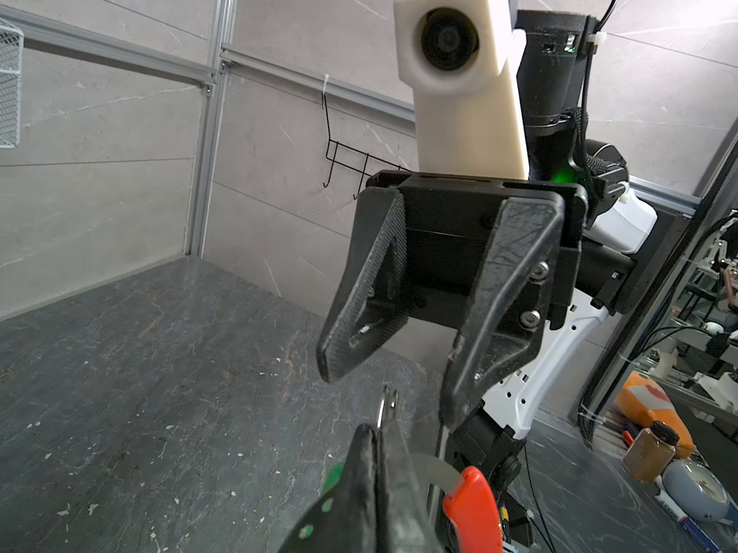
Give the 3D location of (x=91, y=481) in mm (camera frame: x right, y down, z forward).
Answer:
(-315, 217, 425)

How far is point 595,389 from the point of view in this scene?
2.403ft

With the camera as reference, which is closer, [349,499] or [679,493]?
[349,499]

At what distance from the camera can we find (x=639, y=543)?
0.556m

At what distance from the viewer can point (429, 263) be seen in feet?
0.558

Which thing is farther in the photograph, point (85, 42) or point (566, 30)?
point (85, 42)

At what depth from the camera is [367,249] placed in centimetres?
13.1

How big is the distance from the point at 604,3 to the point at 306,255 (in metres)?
0.755

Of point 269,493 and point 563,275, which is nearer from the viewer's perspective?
point 563,275

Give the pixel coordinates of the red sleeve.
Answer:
(473,518)

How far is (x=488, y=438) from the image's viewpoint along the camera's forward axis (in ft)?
1.567

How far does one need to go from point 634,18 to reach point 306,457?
842 millimetres

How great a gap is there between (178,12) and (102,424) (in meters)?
0.693

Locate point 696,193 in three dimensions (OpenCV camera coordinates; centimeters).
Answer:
(58.1, -13.8, 58.8)

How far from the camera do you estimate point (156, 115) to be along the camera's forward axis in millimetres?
707

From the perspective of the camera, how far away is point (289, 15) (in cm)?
71.2

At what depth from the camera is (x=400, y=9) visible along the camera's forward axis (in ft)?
0.369

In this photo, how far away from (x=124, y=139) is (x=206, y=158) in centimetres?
20.0
